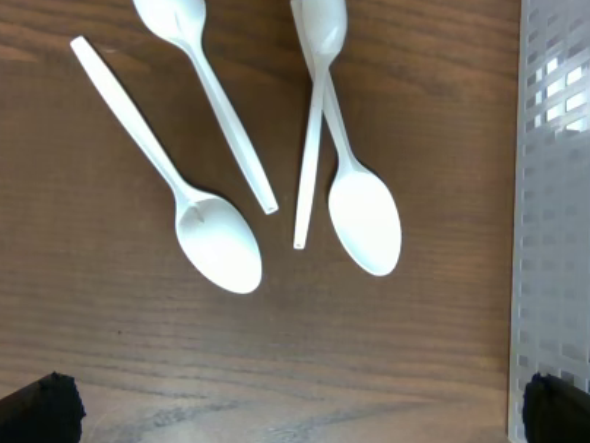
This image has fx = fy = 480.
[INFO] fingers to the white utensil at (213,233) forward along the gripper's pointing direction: 15.9 cm
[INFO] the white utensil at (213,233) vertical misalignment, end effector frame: down by 4.0 cm
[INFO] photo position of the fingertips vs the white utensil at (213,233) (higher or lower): lower
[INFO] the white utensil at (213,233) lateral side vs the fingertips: left
